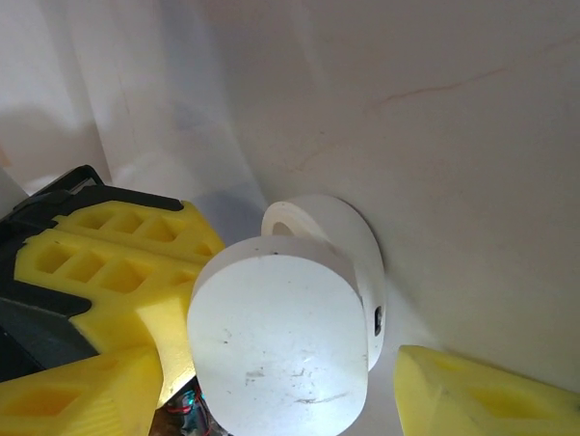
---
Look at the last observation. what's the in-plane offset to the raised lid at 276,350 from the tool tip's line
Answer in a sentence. To face the raised lid at 276,350 head-on, the hand should translate 0.000 m to the right and 0.011 m up.
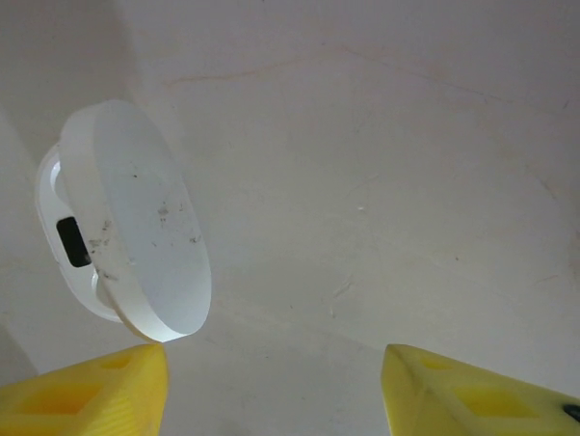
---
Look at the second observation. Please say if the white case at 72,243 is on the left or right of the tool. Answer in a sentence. To bring the tool in line with the white case at 72,243, nudge it left.
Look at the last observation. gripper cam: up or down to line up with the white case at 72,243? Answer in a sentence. Judging by the wrist camera, the tool tip reaches alignment with the white case at 72,243 by moving up.
